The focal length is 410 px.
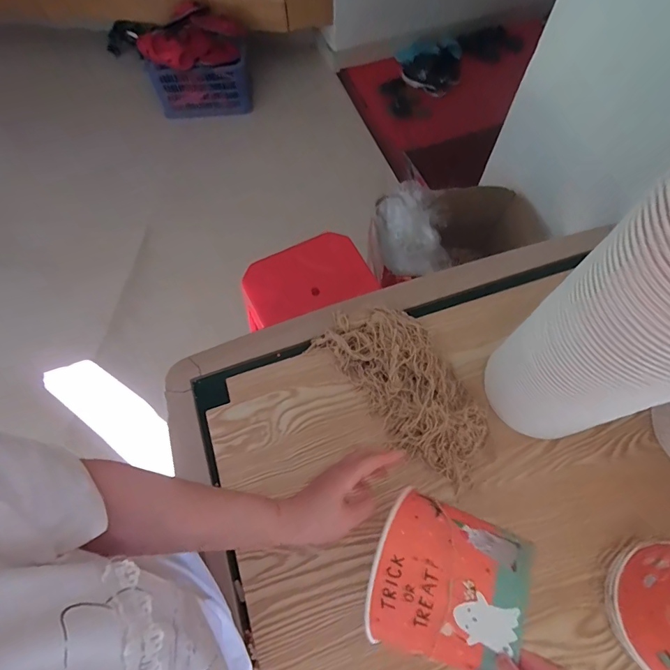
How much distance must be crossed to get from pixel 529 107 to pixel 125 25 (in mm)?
2230

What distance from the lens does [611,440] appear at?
0.618m

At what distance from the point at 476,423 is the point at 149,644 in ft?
1.555

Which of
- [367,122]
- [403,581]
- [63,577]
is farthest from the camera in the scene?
[367,122]

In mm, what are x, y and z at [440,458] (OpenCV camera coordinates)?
(152, 178, 584)

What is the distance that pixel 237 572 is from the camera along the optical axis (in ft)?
1.860

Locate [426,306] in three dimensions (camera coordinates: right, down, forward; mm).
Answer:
(160, -49, 710)

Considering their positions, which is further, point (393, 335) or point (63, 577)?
point (393, 335)

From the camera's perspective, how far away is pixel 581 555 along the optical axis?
0.556 m

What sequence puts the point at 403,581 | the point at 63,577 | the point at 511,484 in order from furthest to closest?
the point at 511,484, the point at 403,581, the point at 63,577

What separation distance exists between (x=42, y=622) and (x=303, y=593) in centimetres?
40.4

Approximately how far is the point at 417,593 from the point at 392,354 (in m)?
0.315

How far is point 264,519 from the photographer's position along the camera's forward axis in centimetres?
38.2

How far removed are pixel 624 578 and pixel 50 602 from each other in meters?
0.639

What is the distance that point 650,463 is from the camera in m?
0.606

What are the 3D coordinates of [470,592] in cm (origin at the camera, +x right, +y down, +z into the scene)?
(12.2, 23.2, 36.6)

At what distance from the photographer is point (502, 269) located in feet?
2.448

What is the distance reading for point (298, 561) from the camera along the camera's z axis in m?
0.563

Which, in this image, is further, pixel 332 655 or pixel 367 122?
pixel 367 122

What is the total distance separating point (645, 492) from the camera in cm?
59.1

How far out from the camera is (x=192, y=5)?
1564 millimetres

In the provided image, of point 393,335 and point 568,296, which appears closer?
point 568,296

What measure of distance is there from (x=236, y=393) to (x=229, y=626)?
309mm
